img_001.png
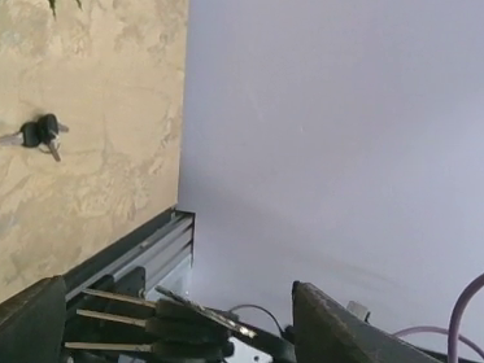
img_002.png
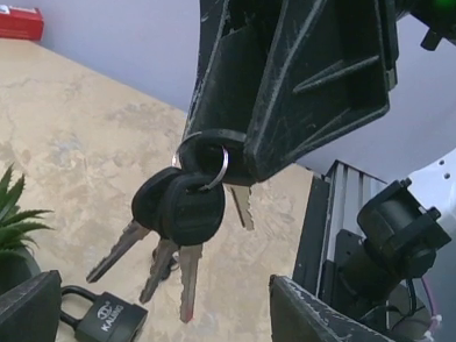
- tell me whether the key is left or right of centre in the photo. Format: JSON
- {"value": "left"}
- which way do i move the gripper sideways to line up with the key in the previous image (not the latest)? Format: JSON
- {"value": "left"}
